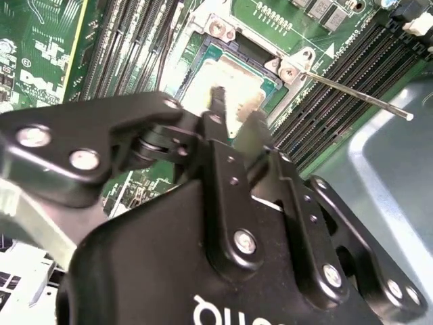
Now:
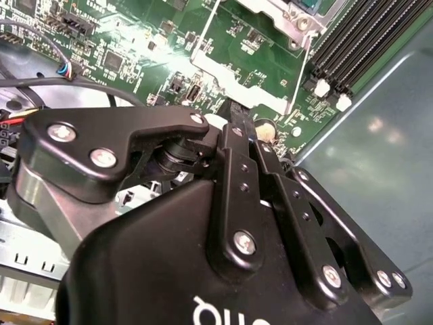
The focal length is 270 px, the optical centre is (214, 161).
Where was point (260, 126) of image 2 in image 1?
hidden
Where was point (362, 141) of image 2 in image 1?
hidden
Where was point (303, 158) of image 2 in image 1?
hidden
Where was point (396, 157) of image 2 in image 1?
hidden
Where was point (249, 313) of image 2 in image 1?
on the gripper
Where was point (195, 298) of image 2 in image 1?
on the gripper
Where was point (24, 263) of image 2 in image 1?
out of view
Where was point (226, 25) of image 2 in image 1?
hidden
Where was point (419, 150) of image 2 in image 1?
hidden
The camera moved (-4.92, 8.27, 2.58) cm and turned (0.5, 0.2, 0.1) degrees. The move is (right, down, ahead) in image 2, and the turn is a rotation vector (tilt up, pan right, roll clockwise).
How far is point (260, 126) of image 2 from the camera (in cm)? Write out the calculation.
Match in image 1: hidden, so can't triangulate
Estimated depth ≈ 20.8 cm
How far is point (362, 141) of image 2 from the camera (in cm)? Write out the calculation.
Match in image 1: hidden, so can't triangulate
Estimated depth ≈ 17.7 cm
